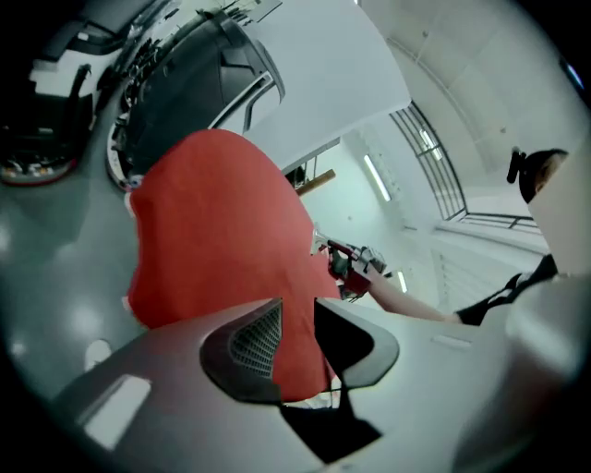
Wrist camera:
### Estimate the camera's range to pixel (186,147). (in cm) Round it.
~17 centimeters

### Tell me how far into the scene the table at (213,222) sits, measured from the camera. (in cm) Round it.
~19 centimeters

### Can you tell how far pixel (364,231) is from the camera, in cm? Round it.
~342 centimeters

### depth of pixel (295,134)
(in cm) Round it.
~89 centimeters

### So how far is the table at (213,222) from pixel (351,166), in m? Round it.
~3.75 meters

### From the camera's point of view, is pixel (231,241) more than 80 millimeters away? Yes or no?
yes

